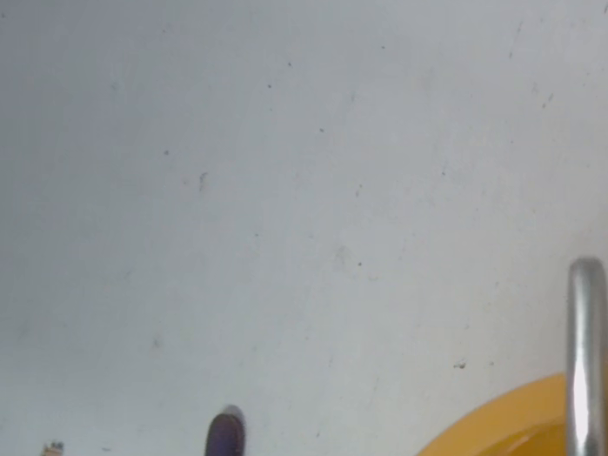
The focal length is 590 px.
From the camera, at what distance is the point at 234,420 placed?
18.8cm

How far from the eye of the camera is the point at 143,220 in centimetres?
22.8

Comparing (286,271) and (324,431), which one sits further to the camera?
(286,271)

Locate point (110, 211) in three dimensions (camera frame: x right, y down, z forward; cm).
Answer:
(-5.8, -0.3, 23.8)

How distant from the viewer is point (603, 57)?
14.8cm

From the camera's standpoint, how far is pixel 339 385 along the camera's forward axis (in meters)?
0.171

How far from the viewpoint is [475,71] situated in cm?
17.0

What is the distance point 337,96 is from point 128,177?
0.079 meters

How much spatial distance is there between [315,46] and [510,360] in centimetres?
11.3

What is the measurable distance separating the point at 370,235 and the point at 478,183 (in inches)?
1.37

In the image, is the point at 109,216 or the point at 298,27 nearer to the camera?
the point at 298,27

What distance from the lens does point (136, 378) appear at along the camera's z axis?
214 millimetres

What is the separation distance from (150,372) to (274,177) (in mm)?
68

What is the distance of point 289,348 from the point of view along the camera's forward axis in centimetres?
18.3

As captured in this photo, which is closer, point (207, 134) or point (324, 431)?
point (324, 431)

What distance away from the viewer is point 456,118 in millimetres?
170

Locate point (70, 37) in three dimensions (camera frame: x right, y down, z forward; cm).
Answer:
(-7.3, -5.9, 26.9)
